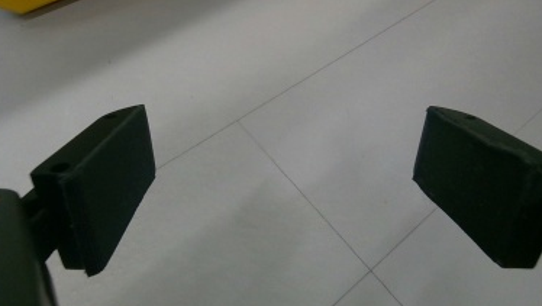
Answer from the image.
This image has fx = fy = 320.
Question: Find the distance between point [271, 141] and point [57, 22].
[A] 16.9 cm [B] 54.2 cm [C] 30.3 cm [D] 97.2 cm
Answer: A

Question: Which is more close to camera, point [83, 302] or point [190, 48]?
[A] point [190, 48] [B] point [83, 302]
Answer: B

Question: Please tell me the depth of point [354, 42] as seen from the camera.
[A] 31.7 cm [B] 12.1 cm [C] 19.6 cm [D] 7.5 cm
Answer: C

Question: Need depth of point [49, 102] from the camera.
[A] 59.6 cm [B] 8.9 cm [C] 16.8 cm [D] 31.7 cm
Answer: C

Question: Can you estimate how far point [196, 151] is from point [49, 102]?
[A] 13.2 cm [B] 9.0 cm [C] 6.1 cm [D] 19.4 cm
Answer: B

